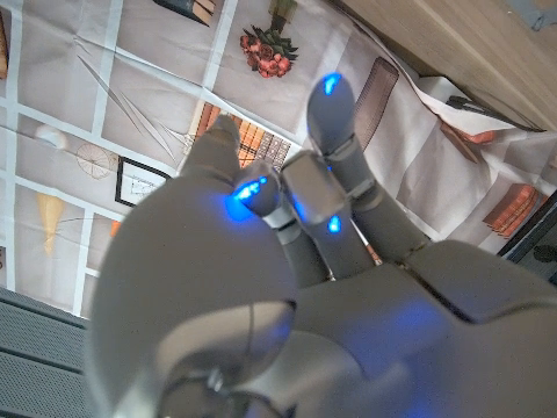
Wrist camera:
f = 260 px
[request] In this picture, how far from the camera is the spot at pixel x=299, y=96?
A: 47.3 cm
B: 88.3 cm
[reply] A
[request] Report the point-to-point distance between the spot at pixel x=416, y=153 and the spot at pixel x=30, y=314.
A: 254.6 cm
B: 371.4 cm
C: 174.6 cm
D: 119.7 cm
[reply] C
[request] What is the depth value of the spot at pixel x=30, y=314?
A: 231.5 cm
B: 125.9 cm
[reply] B
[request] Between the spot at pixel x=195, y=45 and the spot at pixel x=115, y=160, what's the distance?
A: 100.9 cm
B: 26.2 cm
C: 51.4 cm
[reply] B
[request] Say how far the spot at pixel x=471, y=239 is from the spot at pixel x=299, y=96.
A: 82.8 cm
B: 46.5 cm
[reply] B
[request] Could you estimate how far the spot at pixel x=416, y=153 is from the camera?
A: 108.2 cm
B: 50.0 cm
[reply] B
